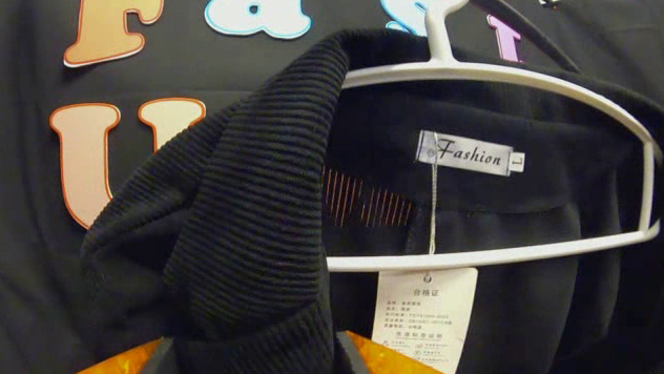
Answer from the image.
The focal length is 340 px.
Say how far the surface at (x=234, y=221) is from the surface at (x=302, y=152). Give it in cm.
3.6 centimeters

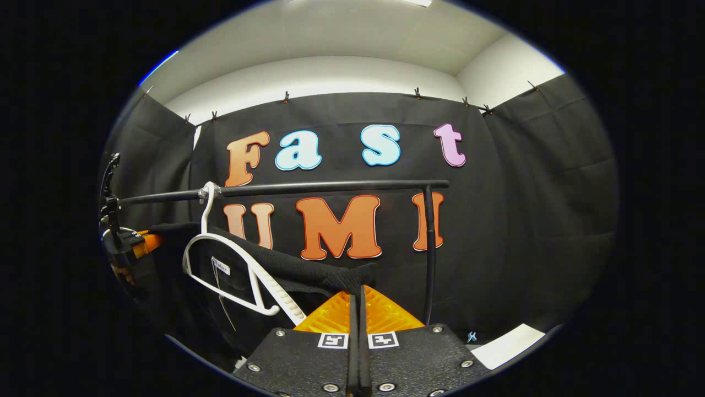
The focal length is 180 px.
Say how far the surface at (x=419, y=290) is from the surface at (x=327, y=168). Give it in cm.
87.8 centimeters

